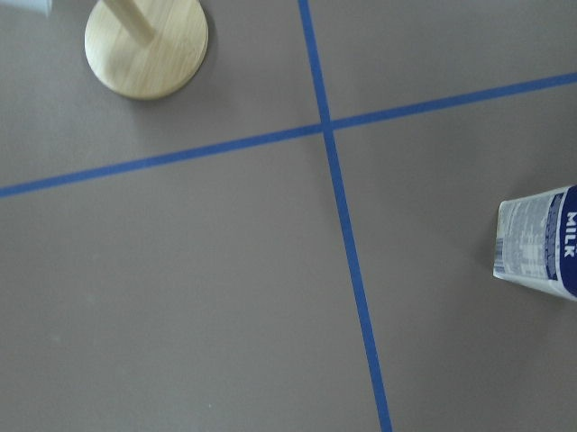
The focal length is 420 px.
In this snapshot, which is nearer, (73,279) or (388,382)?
(388,382)

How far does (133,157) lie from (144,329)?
17.2cm

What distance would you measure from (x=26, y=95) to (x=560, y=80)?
54.0 centimetres

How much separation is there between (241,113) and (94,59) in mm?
160

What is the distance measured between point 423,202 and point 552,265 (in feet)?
0.433

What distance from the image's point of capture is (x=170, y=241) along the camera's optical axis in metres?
0.416

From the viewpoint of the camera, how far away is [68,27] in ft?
1.451

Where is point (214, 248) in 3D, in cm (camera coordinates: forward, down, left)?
(41.3, 3.0, 7.4)

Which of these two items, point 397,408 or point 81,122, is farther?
point 81,122

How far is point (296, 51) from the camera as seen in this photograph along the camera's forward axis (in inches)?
16.69

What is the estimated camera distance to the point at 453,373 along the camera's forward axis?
387mm

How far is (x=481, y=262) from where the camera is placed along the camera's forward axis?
394 mm

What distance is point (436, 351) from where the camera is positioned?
39.0cm

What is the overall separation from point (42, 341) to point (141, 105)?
0.257m

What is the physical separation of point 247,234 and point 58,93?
25.0cm

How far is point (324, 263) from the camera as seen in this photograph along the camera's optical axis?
1.325 ft

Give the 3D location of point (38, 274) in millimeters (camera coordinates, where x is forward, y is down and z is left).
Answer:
(423, 56, 253)

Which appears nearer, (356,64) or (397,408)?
(397,408)

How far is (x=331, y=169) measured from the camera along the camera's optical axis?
411mm

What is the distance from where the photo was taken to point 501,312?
1.276 feet

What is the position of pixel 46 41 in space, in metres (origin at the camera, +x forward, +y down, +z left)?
(0.443, -0.188, 0.257)
